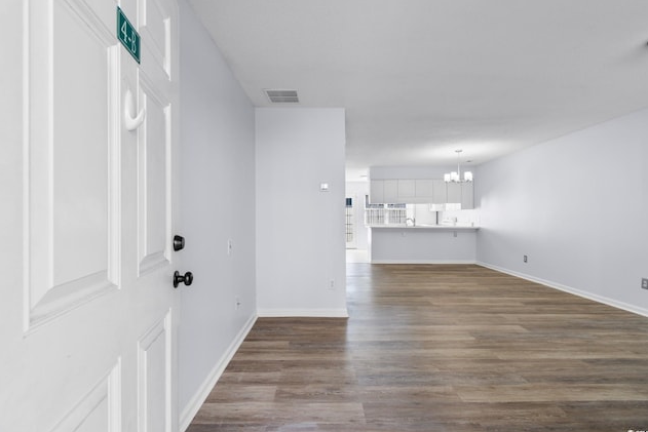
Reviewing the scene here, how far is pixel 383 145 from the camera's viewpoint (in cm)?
578

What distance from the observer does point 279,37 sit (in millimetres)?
2309

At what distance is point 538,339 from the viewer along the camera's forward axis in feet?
10.2

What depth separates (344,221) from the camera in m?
3.86

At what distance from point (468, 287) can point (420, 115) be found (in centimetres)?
301

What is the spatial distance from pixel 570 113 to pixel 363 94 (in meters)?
2.72

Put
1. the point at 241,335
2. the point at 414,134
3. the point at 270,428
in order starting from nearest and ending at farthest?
the point at 270,428 → the point at 241,335 → the point at 414,134

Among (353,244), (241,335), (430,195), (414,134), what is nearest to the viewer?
(241,335)

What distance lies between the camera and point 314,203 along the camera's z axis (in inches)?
149

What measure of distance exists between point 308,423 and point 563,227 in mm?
5154

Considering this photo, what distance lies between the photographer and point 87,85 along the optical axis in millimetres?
651

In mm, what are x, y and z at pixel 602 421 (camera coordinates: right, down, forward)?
(1638, 1209, 1873)

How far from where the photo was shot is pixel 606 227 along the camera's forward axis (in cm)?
433

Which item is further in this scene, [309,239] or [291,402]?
[309,239]

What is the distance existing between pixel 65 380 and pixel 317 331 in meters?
2.88

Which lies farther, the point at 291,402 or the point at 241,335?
the point at 241,335

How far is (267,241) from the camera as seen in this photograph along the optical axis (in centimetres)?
378

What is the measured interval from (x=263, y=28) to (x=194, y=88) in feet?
2.19

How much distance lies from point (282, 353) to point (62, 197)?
8.28ft

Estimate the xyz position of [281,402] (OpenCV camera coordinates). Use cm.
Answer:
(-27, 120, 206)

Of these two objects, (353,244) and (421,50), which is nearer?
(421,50)

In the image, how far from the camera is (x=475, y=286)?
540cm

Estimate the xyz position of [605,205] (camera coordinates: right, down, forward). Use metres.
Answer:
(3.84, -0.14, 4.35)
